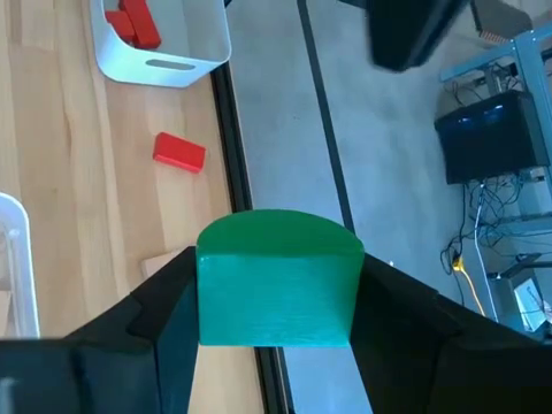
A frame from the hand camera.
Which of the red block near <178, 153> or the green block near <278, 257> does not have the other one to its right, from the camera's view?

The green block

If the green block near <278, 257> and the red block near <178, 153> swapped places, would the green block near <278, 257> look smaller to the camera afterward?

Yes

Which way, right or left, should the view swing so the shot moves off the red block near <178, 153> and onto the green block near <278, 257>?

Right

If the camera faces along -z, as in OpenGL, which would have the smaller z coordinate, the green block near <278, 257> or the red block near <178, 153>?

The red block

